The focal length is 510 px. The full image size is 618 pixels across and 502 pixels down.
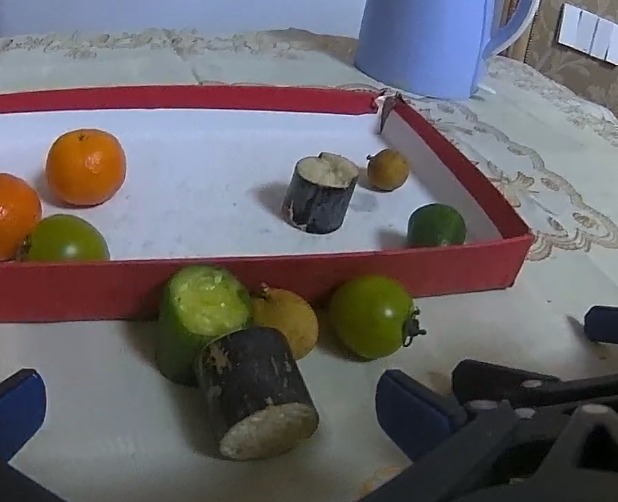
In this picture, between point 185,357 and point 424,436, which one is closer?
point 424,436

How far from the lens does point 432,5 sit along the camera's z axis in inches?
19.71

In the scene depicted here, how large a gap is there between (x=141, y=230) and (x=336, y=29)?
101.2cm

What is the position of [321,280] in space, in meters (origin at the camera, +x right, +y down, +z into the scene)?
(0.005, 0.012, 0.210)

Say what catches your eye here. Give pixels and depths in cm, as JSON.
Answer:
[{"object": "dark cut stump", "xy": [258, 399], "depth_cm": 14.8}, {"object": "red tray", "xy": [112, 288], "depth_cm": 18.4}, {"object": "small yellow fruit", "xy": [289, 320], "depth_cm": 19.1}, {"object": "loose green tomato", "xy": [372, 316], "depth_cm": 19.9}, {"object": "counter", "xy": [61, 365], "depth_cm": 17.4}]

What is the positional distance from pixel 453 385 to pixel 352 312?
0.053 metres

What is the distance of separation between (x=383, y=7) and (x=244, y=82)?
7.56 inches

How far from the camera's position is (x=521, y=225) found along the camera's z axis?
26.5cm

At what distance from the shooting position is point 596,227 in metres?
0.366

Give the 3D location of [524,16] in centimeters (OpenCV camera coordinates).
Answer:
(25.3, -25.6, 50.0)

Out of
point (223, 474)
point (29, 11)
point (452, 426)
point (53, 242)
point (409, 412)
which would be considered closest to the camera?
point (452, 426)

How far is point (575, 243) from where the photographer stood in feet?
1.089

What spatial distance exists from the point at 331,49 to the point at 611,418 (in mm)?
622

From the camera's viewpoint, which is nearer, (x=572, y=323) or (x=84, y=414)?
(x=84, y=414)

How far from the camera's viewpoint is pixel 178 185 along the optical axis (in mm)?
289

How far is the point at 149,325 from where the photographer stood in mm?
200

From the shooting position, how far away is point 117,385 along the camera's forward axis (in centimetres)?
17.4

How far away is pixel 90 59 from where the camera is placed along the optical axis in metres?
0.468
